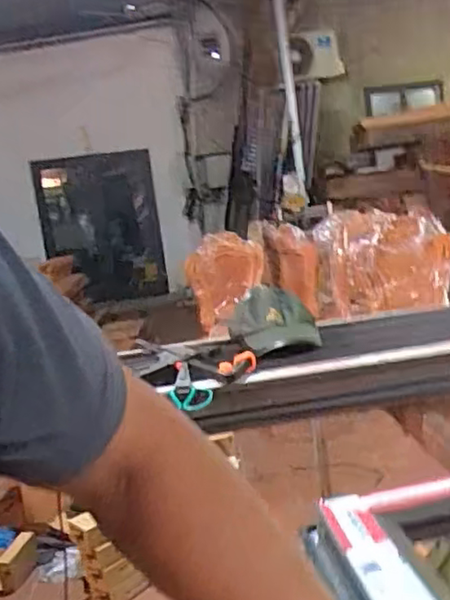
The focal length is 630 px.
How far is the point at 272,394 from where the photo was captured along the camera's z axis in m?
1.090

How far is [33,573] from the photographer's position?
2312mm

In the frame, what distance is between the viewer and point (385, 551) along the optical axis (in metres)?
0.587

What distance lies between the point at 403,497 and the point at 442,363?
458mm

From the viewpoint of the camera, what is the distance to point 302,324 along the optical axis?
1256 millimetres

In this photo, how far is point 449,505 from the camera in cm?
67.8

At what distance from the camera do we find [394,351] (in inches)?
43.87

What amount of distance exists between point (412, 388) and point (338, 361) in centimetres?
13.6

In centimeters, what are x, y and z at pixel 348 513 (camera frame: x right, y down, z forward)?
(13.3, 23.0, 66.2)

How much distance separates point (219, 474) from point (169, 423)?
43 millimetres

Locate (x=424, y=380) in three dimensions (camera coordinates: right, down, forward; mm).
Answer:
(351, 143, 1082)

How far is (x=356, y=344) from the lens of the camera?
1.205 m

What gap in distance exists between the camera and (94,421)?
1.066 feet

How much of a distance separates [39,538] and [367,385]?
1799mm

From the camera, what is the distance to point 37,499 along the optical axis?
8.525 feet

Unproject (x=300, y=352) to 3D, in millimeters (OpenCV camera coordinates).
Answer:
(145, 103, 1188)

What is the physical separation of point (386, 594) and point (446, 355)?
646mm
